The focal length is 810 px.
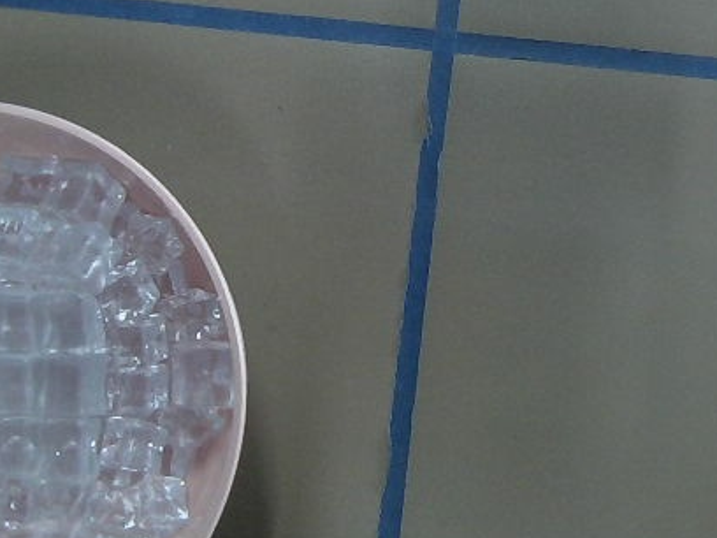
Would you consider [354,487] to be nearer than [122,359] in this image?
No

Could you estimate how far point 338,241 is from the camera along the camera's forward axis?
37.1 centimetres

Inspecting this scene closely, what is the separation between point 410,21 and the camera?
0.371m

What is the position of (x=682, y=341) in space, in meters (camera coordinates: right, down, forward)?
(0.146, 0.033, 0.359)

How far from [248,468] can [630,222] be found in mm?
205

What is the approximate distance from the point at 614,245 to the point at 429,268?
0.276ft

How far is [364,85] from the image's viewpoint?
372mm

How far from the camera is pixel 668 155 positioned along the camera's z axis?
1.184 feet

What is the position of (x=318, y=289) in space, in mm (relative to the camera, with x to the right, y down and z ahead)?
(-18, 9, 372)

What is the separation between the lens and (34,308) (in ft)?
1.041

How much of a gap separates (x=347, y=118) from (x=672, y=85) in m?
0.149

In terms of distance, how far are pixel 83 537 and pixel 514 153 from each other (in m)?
0.240

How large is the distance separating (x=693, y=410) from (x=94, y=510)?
256 millimetres

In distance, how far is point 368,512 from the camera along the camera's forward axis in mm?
368

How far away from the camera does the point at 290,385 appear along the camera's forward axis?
37.2 cm

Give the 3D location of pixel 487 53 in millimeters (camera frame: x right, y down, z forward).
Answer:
(59, -99, 368)

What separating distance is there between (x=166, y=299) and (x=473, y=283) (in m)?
0.134

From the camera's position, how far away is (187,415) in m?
0.325

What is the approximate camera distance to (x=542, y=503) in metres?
0.363

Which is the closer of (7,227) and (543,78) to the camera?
(7,227)

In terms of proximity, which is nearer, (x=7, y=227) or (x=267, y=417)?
(x=7, y=227)
